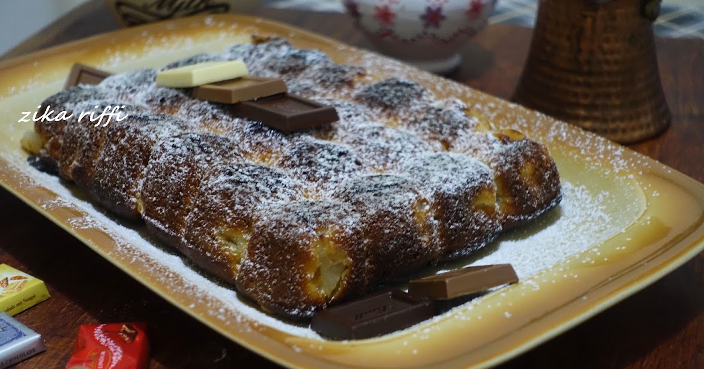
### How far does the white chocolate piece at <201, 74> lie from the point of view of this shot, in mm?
452

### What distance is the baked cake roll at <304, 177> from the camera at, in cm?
39.6

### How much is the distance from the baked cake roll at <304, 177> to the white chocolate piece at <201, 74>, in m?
0.082

